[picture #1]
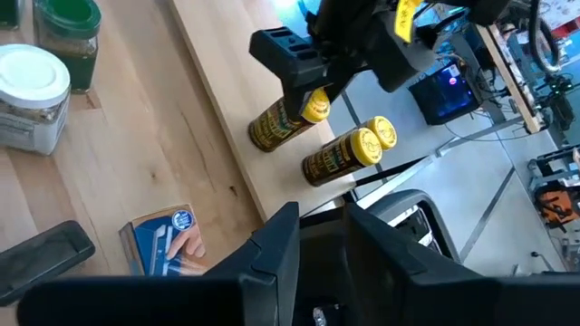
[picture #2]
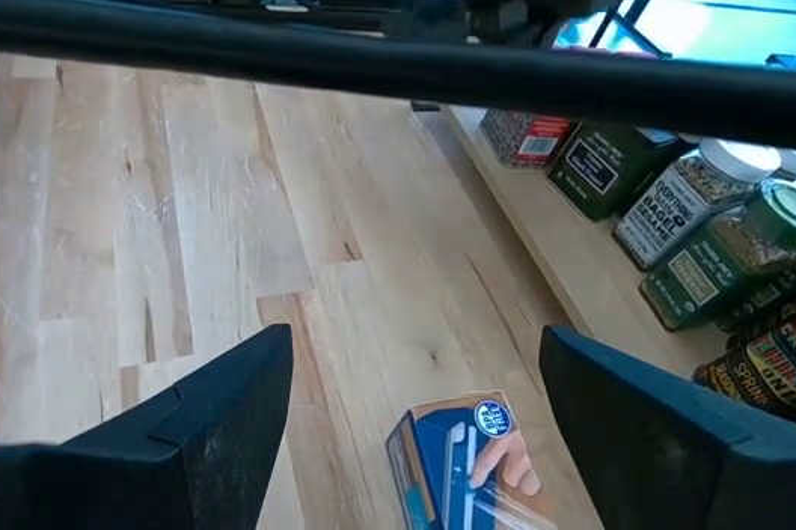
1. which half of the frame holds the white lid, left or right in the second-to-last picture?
Left
